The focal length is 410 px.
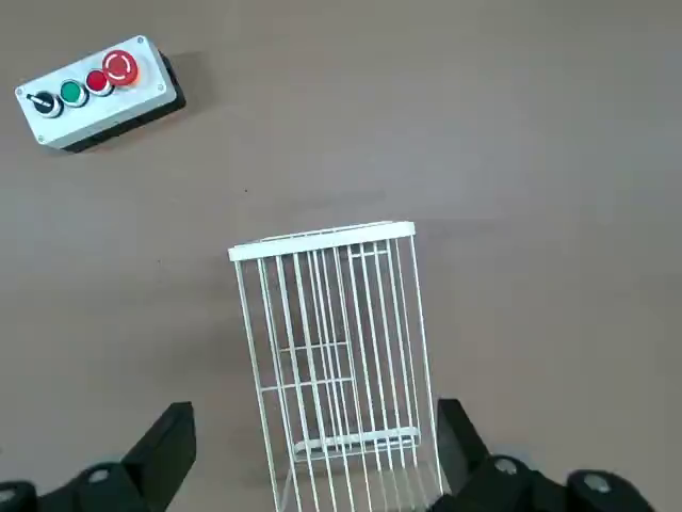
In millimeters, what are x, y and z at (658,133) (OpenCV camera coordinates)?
(423, -166, 549)

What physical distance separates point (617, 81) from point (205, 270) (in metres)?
0.608

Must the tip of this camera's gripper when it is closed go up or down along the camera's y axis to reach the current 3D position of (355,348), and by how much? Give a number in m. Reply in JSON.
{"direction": "down", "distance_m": 0.072}

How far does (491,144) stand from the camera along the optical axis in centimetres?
55.1

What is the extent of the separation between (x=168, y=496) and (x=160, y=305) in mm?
497

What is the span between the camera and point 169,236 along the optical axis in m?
0.563

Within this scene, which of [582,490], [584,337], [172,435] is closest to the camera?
[582,490]

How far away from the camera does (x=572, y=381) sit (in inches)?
22.88

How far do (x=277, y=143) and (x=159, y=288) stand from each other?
0.845ft

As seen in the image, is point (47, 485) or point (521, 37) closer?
point (521, 37)

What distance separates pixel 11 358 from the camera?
57.9 centimetres

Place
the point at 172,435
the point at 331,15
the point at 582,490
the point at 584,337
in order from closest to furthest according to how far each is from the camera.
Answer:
the point at 582,490, the point at 172,435, the point at 331,15, the point at 584,337

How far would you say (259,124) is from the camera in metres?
0.549

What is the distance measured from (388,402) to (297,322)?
173 millimetres

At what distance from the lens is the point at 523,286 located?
56.9 centimetres

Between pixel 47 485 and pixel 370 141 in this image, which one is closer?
pixel 370 141

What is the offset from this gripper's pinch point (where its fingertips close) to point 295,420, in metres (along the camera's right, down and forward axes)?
(-0.058, 0.179, 0.434)

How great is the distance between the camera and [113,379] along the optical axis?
0.582 metres

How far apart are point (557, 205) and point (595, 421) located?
1.036 feet

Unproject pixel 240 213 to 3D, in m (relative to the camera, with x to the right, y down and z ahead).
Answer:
(-0.138, -0.060, 0.560)

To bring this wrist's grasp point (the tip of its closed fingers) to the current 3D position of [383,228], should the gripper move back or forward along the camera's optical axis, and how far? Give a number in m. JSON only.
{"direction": "forward", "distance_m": 0.227}

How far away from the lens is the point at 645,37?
1.763ft

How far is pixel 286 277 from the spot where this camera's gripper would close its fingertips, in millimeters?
419

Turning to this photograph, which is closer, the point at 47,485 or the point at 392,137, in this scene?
the point at 392,137

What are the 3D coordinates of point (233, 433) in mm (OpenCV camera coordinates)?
(-156, 252, 590)

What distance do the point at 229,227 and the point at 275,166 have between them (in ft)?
0.339

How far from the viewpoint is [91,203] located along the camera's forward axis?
1.832 ft
